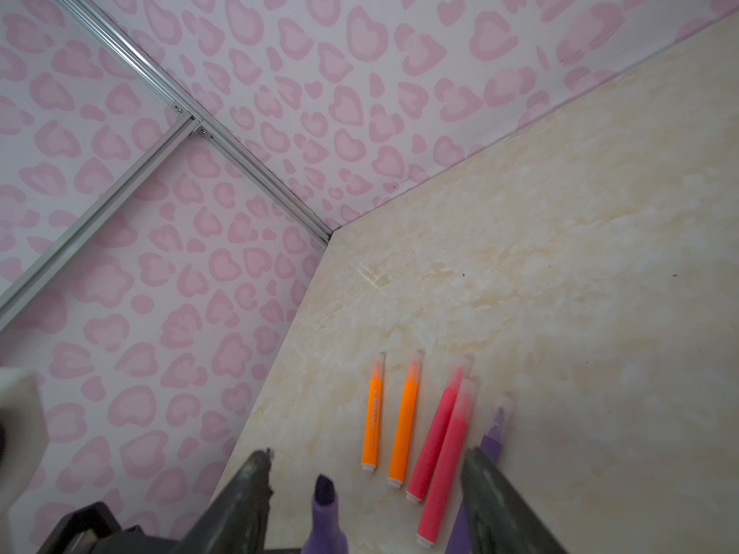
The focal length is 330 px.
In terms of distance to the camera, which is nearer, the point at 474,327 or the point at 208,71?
the point at 474,327

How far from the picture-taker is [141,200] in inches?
25.43

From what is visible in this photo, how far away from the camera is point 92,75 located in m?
0.628

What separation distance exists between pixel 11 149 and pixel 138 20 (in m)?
0.316

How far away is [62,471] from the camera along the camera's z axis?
0.501 metres

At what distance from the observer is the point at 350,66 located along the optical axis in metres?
0.570

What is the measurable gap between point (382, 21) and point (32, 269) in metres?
0.640

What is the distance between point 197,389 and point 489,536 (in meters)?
0.700

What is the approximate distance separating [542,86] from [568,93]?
38 millimetres

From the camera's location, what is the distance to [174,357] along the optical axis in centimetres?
63.4

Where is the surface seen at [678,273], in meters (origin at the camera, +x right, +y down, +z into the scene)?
(0.237, -0.002, 0.257)

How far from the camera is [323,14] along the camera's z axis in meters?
0.523

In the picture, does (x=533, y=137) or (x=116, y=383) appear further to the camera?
(x=116, y=383)

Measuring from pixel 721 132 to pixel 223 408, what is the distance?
31.86 inches

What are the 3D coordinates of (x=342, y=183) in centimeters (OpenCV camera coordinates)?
(-6.2, -20.5, 77.2)

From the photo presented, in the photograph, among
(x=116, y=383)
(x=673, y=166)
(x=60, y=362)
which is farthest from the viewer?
(x=116, y=383)

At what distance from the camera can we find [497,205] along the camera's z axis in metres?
0.454

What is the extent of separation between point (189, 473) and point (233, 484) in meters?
0.686

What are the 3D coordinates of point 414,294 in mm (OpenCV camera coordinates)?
(64, 24, 472)

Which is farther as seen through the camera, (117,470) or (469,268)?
(117,470)

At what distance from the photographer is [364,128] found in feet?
2.125

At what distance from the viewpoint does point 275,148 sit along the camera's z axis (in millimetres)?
760

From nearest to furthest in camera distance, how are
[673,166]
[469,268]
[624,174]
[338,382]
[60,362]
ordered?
1. [673,166]
2. [624,174]
3. [469,268]
4. [338,382]
5. [60,362]
